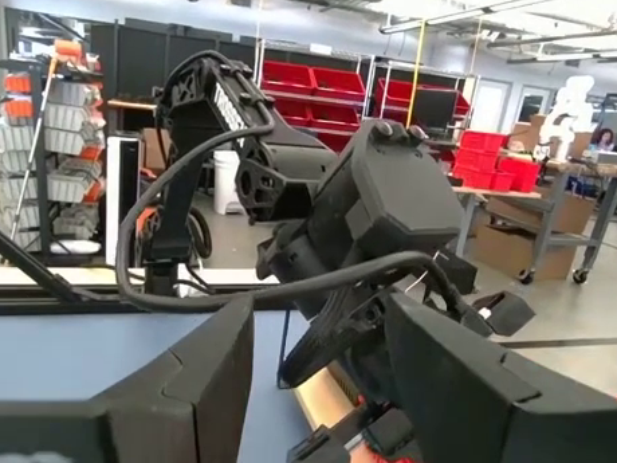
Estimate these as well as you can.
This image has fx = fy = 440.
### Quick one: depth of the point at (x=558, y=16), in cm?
467.1 centimetres

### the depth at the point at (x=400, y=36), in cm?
504.7 centimetres

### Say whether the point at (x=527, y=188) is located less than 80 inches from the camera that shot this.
No

